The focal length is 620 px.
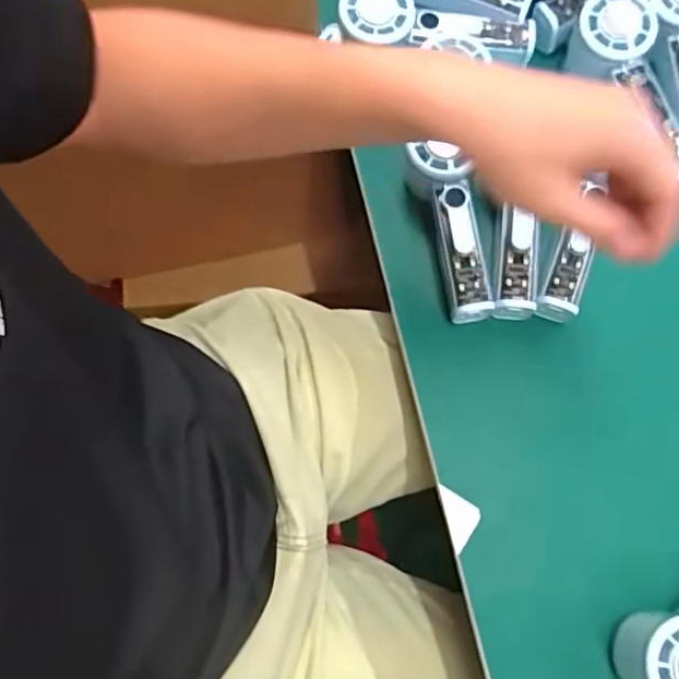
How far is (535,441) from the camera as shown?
1.719 ft

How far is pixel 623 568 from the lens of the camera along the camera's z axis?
1.478 feet

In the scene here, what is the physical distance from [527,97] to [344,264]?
1.978 feet

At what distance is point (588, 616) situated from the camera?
43.6cm

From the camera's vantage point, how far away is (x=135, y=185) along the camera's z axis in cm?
89.0

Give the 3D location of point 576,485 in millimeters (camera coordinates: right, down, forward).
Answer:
(197, 121, 499)

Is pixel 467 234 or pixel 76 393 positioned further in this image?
pixel 467 234

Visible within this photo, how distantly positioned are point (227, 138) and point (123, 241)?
59.1 centimetres

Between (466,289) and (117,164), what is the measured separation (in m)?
0.616

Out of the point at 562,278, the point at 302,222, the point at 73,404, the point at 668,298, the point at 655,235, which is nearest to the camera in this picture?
the point at 73,404

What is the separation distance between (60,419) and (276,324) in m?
0.281

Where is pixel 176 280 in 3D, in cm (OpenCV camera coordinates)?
(-23.6, -8.6, 93.3)

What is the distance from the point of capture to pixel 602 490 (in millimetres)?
491

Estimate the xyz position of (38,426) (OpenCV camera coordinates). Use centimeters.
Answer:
(-12.2, 3.6, 26.2)

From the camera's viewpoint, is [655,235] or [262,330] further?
[262,330]

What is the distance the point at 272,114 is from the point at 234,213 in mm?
562

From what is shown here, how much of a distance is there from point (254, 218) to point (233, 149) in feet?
1.709

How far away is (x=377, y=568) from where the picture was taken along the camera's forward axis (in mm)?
581

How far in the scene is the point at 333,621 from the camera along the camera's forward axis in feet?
1.673

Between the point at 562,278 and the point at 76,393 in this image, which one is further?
the point at 562,278

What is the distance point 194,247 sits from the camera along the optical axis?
92.1 centimetres

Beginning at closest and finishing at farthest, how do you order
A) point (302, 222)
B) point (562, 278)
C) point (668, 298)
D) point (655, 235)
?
point (655, 235) → point (562, 278) → point (668, 298) → point (302, 222)

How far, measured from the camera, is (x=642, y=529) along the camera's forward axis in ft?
1.519
